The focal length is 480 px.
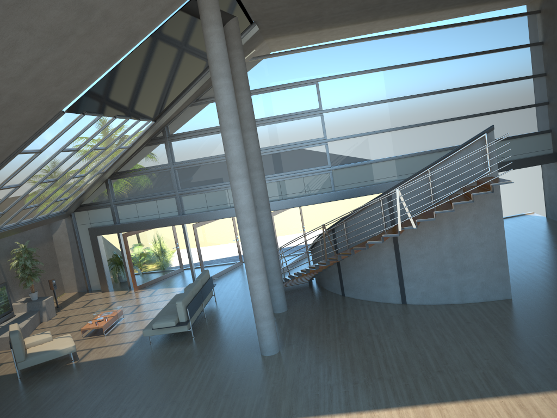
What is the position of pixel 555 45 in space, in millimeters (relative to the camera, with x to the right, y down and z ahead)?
(8249, -4859, 14387)

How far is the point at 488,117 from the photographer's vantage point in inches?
602

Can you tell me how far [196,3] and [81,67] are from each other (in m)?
2.37

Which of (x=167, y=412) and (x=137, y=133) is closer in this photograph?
(x=167, y=412)

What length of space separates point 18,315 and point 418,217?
11.8 metres

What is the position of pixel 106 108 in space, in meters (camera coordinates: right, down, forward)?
(-3.68, -2.16, 10.31)

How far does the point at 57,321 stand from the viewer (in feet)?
46.1

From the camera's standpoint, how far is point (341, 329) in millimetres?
10024

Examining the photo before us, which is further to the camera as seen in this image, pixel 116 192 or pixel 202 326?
pixel 116 192

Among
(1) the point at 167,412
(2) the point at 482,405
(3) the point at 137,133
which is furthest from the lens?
(3) the point at 137,133

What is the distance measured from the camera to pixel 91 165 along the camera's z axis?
1343cm

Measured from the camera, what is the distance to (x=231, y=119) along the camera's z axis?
8770 millimetres

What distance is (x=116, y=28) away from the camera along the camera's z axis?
767cm

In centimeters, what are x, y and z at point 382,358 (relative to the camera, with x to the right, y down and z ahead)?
(183, 262, 846)

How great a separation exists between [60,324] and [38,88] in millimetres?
8353

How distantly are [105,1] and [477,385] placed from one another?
7710 millimetres

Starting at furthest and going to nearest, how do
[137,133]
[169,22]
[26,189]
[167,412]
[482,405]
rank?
[137,133]
[26,189]
[169,22]
[167,412]
[482,405]

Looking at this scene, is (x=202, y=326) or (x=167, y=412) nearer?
(x=167, y=412)

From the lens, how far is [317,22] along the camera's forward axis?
1336cm

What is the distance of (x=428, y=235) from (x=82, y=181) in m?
9.96

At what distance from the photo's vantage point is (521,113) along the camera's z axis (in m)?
15.4

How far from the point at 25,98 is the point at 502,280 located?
378 inches

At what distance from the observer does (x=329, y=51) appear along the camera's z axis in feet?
48.2
